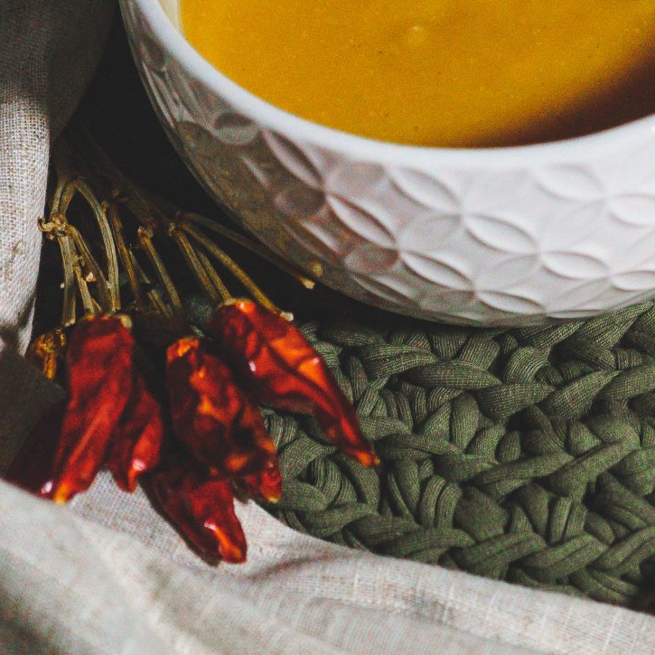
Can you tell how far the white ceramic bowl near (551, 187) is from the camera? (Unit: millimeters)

422 millimeters.

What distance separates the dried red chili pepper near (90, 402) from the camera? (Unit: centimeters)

45.1 centimeters.

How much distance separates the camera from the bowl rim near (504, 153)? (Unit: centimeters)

41.7 centimeters.

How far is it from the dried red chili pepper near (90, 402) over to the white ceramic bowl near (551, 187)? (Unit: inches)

4.0 inches.

